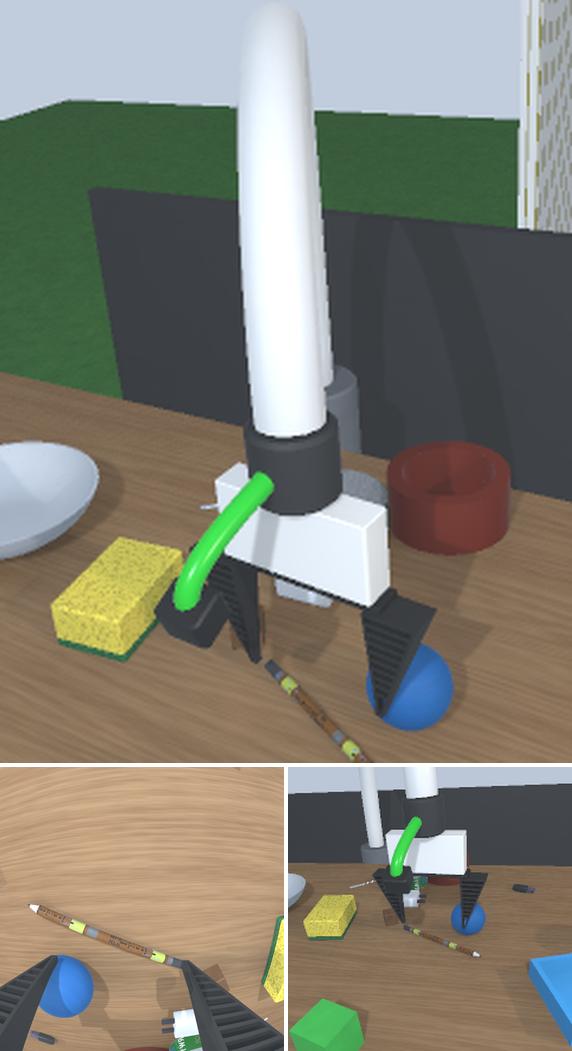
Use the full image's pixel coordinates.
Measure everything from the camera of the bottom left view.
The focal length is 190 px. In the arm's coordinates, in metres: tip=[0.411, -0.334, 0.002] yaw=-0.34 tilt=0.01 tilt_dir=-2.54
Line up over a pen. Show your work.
Pen: pixel (105, 937)
Where the gripper would land: (120, 946)
Gap right in the image ~ -0.012 m
Gap up in the image ~ 0.007 m
Image right, in the arm's axes = (cos(yaw), sin(yaw)) = (cos(-0.34), sin(-0.34)) = (0.943, -0.333)
Image up, in the arm's axes = (-sin(yaw), cos(yaw)) = (0.333, 0.943)
Move = gap right * image right + gap up * image up = -0.012 * (0.943, -0.333) + 0.007 * (0.333, 0.943) = (-0.009, 0.011) m
Target = tip + move = (0.411, -0.334) + (-0.009, 0.011) = (0.402, -0.323) m
Distance to move = sqrt((-0.009)**2 + 0.011**2) = 0.014 m
Lined up to begin with (within 0.02 m)? 0.014 < 0.02, so yes
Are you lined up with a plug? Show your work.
Plug: pixel (181, 1024)
Where the gripper would land: (120, 946)
Gap right in the image ~ 0.065 m
Gap up in the image ~ -0.096 m
Image right, in the arm's axes = (cos(yaw), sin(yaw)) = (cos(-0.34), sin(-0.34)) = (0.943, -0.333)
Image up, in the arm's axes = (-sin(yaw), cos(yaw)) = (0.333, 0.943)
Move = gap right * image right + gap up * image up = 0.065 * (0.943, -0.333) + (-0.096) * (0.333, 0.943) = (0.029, -0.112) m
Target = tip + move = (0.411, -0.334) + (0.029, -0.112) = (0.440, -0.446) m
Distance to move = sqrt(0.029**2 + (-0.112)**2) = 0.116 m
Lined up (within 0.02 m)? 0.116 >= 0.02, so no
